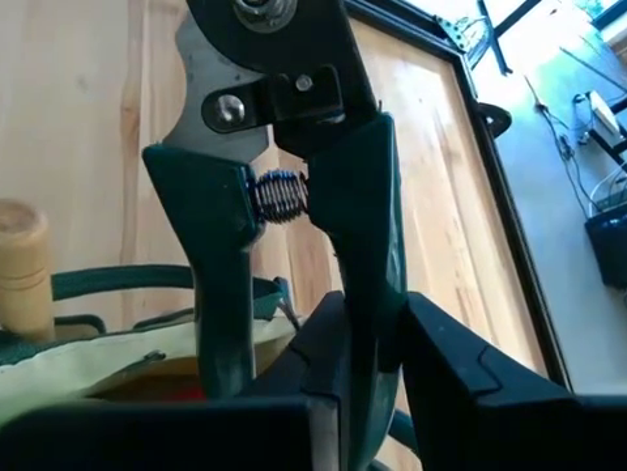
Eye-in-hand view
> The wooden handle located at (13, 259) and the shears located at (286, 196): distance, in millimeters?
88
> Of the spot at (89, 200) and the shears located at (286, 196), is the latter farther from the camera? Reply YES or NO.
NO.
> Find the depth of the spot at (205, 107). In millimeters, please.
89
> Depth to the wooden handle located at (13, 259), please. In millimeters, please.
127
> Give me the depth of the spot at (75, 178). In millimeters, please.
325
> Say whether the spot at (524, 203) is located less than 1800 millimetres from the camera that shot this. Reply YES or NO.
NO.
